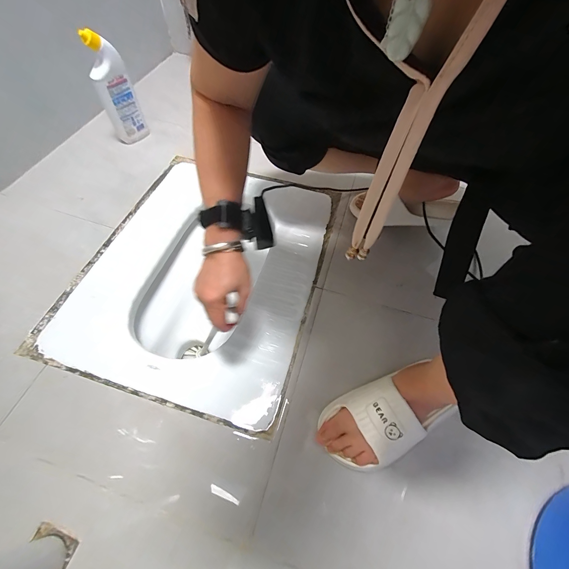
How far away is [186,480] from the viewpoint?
39.2cm

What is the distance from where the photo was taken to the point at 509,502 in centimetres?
39.3

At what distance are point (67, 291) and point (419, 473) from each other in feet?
2.23

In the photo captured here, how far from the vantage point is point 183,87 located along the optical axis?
3.562 ft

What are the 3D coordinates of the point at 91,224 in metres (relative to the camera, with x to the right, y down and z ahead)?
(-0.428, -0.133, 0.630)

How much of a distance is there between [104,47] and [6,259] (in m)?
0.48

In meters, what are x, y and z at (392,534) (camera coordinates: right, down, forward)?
(0.147, 0.341, 0.386)

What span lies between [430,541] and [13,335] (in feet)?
2.36

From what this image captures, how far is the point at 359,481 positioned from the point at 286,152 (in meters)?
0.54

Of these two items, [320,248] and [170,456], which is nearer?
[170,456]

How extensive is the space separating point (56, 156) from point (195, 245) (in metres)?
0.42

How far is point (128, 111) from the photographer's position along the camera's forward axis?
27.60 inches

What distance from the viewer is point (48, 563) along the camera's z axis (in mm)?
342

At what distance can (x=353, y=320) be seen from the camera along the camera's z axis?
0.53 m

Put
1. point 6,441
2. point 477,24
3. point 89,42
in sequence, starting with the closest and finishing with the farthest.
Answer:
point 477,24 < point 6,441 < point 89,42

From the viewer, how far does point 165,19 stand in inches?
37.35

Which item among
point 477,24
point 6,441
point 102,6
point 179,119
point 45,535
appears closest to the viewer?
point 477,24

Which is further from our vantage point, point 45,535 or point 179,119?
point 179,119

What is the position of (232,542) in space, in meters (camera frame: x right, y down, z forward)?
(-0.066, 0.330, 0.364)

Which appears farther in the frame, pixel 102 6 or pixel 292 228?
pixel 102 6

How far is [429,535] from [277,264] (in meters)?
0.48

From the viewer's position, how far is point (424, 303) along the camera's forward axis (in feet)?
1.75

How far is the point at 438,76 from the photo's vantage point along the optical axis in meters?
0.15
